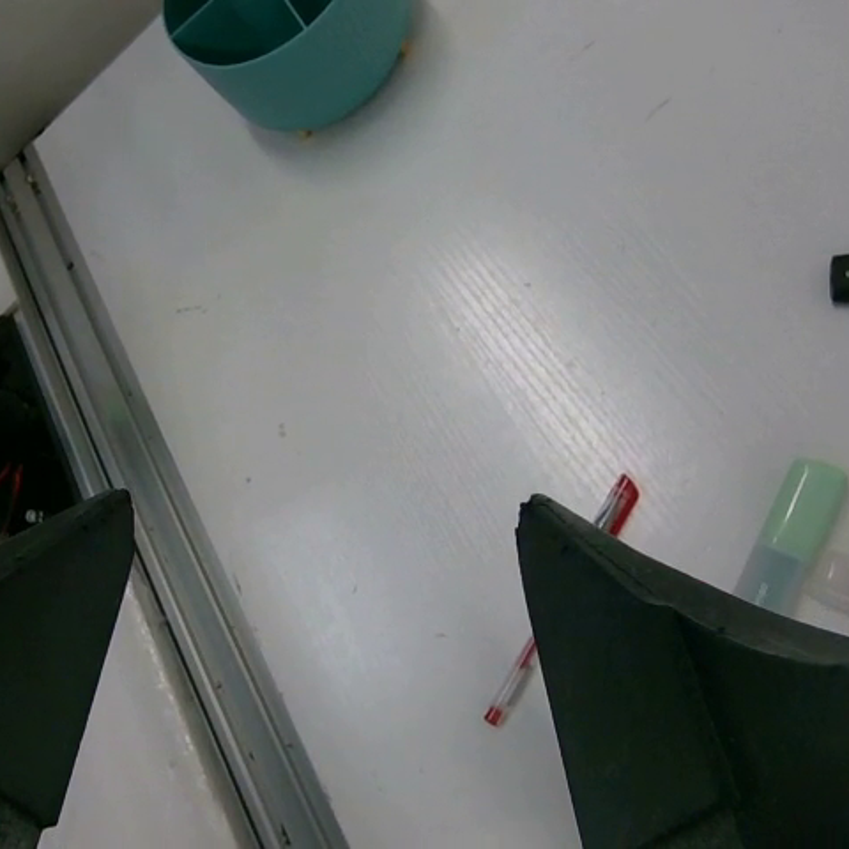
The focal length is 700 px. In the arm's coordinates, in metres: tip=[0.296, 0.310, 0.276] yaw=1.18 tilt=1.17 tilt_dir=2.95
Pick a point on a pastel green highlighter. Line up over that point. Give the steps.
Pastel green highlighter: at (812, 494)
Going straight down, the gripper lands at: (536, 564)
Offset right in the picture ≈ 0.130 m
Offset up in the picture ≈ 0.028 m
Picture right, in the arm's axes = (cos(yaw), sin(yaw)) = (cos(1.18), sin(1.18)) = (0.381, 0.925)
Picture up, in the arm's axes = (-sin(yaw), cos(yaw)) = (-0.925, 0.381)
Move = offset right × picture right + offset up × picture up = 0.130 × (0.381, 0.925) + 0.028 × (-0.925, 0.381) = (0.024, 0.131) m
Target = tip + move = (0.296, 0.310) + (0.024, 0.131) = (0.320, 0.441) m
Distance to move = √(0.024² + 0.131²) = 0.133 m
Lined up to begin with (within 0.02 m)? 0.133 ≥ 0.02, so no
